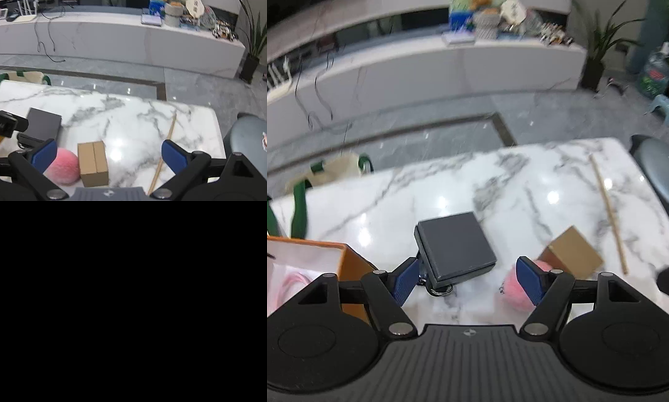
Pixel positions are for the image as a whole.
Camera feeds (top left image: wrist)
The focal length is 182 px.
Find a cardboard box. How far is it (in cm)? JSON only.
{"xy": [94, 163], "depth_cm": 26.3}
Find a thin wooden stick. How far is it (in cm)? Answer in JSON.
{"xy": [158, 168], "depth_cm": 31.3}
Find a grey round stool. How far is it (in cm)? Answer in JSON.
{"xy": [258, 148], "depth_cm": 32.6}
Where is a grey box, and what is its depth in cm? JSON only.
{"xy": [44, 124], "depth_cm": 34.0}
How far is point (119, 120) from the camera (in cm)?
40.6
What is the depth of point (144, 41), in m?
1.22
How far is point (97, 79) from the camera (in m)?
1.20
